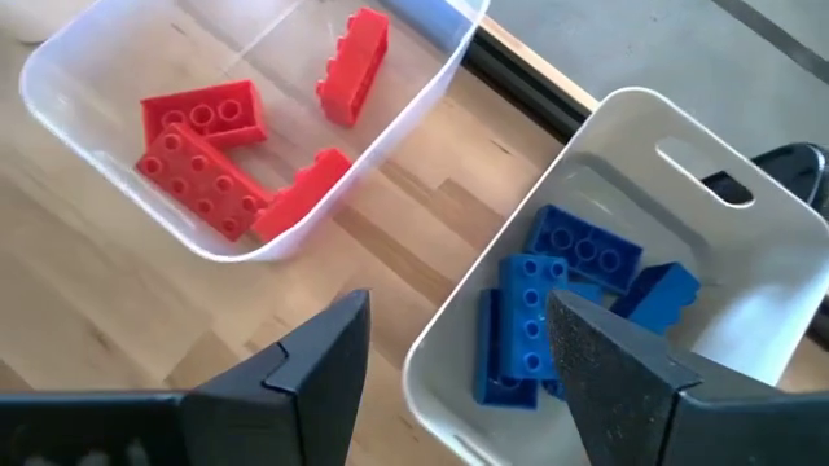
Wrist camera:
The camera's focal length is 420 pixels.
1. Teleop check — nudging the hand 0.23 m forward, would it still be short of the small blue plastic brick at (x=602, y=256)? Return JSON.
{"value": false}
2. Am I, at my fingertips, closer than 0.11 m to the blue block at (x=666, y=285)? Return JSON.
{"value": false}
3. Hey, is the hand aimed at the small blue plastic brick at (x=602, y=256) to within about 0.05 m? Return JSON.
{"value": false}
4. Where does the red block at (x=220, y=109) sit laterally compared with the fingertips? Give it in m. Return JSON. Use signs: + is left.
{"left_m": 0.129}
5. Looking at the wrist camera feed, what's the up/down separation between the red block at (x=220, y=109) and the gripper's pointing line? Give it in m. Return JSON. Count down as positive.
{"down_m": -0.038}
